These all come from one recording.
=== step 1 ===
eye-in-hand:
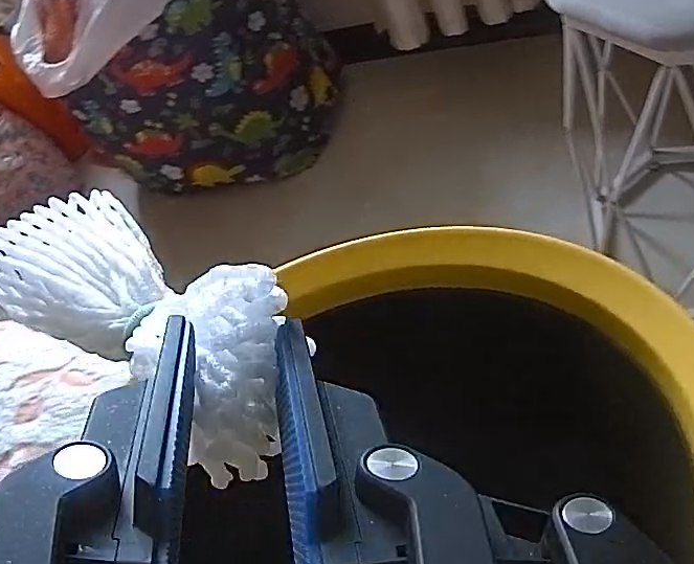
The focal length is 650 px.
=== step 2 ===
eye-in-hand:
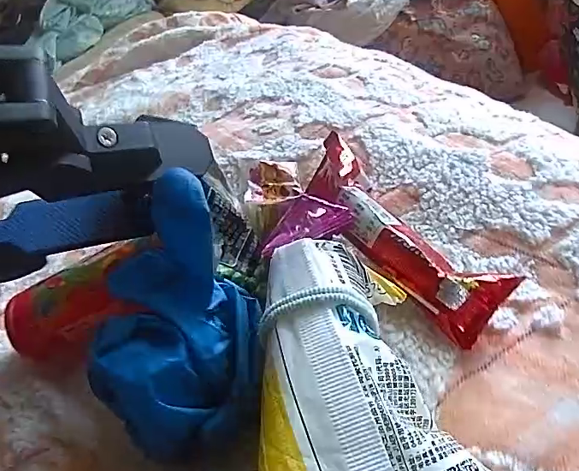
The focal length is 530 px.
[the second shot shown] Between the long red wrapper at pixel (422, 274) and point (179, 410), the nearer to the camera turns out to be point (179, 410).
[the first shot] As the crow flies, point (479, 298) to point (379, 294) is 0.05 m.
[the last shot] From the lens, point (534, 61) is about 1.34 m away.
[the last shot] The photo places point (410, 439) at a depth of 0.10 m.
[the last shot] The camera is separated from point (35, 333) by 0.19 m.
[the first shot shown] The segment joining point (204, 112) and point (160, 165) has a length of 0.19 m.
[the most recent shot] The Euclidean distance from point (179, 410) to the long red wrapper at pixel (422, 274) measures 0.08 m.
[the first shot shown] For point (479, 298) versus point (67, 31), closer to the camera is point (479, 298).
